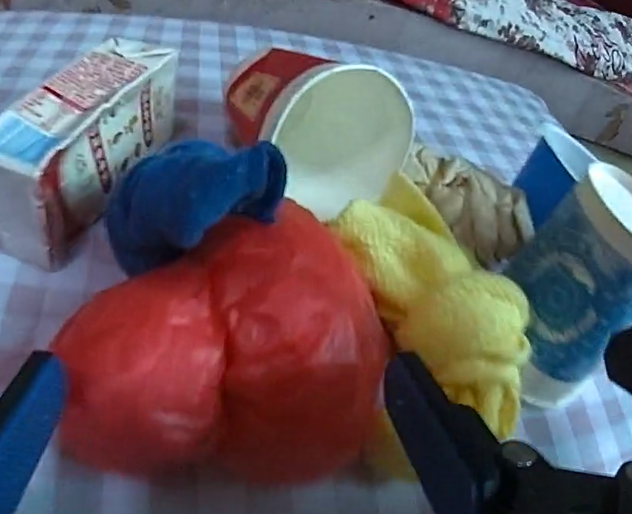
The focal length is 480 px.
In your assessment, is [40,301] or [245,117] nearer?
[40,301]

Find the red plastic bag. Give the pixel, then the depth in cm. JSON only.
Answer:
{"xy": [226, 354], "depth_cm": 11.7}

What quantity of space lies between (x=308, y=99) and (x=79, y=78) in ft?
0.317

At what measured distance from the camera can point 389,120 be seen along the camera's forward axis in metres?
0.194

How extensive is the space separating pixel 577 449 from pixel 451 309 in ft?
0.335

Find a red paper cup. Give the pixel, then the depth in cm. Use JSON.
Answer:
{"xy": [328, 131], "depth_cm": 18.3}

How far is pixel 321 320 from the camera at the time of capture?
0.124 metres

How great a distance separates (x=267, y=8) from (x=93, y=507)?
16.64 inches

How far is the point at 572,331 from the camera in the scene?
0.160m

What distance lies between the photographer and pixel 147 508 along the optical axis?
0.388ft

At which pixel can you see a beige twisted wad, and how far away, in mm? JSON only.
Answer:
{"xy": [475, 199], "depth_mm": 212}

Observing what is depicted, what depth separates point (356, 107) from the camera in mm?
183

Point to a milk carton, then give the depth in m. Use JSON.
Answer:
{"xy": [73, 145], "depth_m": 0.149}

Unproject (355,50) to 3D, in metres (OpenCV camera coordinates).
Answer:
(0.039, -0.173, 0.375)

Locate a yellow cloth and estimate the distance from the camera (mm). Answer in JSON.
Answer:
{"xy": [452, 308], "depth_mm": 149}

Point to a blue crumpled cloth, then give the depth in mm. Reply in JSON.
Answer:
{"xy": [192, 199], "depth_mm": 115}

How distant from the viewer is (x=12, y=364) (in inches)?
5.15

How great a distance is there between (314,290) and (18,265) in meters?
0.117

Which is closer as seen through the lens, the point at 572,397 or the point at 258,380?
the point at 258,380

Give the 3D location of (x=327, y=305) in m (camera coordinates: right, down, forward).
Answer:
(0.003, 0.013, 0.126)

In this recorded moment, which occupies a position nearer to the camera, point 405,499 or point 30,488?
point 30,488

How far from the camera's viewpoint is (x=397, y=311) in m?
0.157

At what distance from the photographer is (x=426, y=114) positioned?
33.0 centimetres
